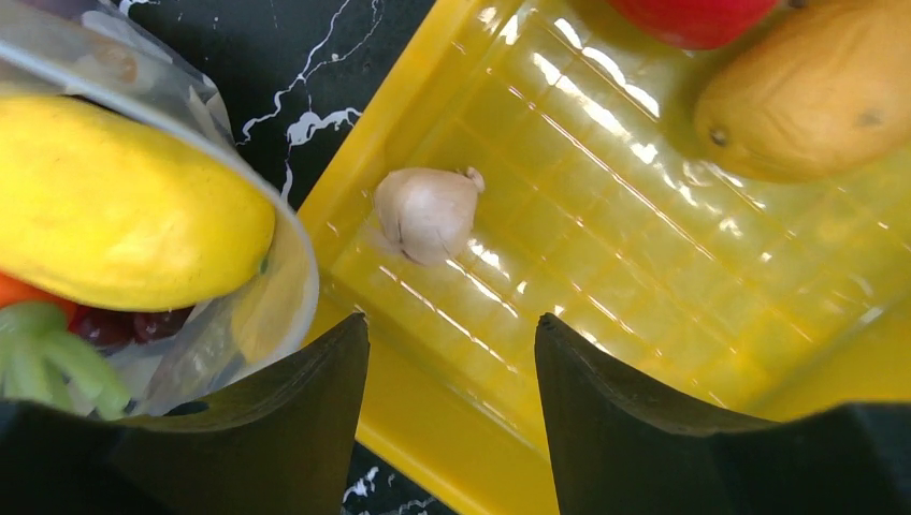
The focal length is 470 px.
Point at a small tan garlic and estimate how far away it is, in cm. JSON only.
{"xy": [428, 212], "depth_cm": 19.1}
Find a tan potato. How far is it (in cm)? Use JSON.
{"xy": [818, 90], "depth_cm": 14.3}
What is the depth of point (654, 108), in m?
0.205
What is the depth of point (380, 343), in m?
0.255
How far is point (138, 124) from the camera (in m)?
0.137
